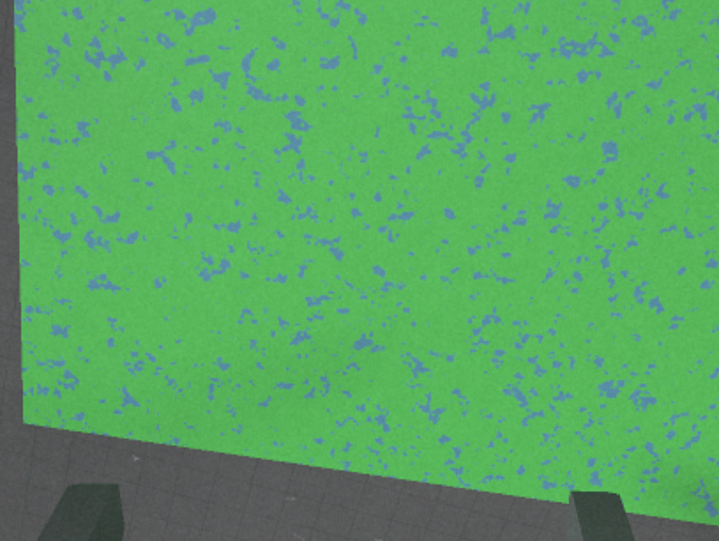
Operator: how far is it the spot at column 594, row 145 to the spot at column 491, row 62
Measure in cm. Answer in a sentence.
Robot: The 3D distance between the spot at column 594, row 145 and the spot at column 491, row 62 comes to 2.6 centimetres.
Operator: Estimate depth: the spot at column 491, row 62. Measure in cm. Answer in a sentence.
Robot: In this image, the depth of the spot at column 491, row 62 is roughly 17.4 centimetres.
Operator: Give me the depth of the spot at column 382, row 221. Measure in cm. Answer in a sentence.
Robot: The depth of the spot at column 382, row 221 is 19.1 centimetres.
